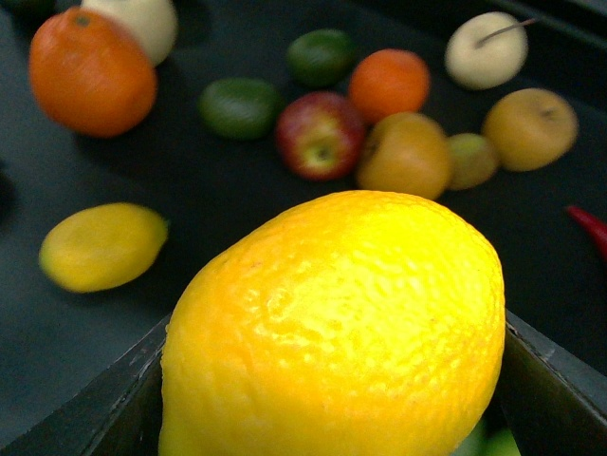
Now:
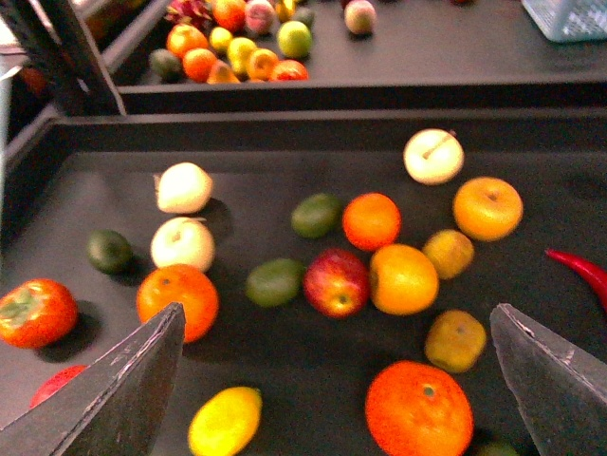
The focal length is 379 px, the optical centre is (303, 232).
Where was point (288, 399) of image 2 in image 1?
[205, 251]
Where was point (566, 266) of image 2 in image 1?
[584, 231]
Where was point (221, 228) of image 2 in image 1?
[192, 32]
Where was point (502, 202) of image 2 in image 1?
[552, 124]
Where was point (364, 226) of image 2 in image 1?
[380, 83]
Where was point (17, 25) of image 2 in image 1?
out of view
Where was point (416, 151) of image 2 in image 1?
[470, 34]
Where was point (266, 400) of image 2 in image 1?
[174, 242]
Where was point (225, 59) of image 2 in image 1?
out of view
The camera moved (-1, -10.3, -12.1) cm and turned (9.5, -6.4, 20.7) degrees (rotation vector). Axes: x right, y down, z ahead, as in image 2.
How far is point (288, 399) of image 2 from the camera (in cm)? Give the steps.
Match in image 1: (205, 251)
Lens distortion: small
Without the rotation = (205, 251) rotated by (-9.5, 6.4, -20.7) degrees = (270, 339)
Shift in y = 339 - 399 = -60 px
Pixels from centre = 339 - 232 = 107 px
Depth = (focal length * move down - pixels from centre * move ahead) / shift = (379 * (-10.3) - 107 * (-12.1)) / (-60) = (-3903.7 - (-1294.7)) / (-60) = -2609 / (-60) = 43.5 cm
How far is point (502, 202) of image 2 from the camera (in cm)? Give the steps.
Match in image 1: (552, 124)
Lens distortion: small
Without the rotation = (552, 124) rotated by (-9.5, 6.4, -20.7) degrees = (555, 93)
Shift in y = 93 - 202 = -109 px
Pixels from centre = 93 - 232 = -139 px
Depth = (focal length * move down - pixels from centre * move ahead) / shift = (379 * (-10.3) - (-139) * (-12.1)) / (-109) = (-3903.7 - 1681.9) / (-109) = -5585.6 / (-109) = 51.2 cm
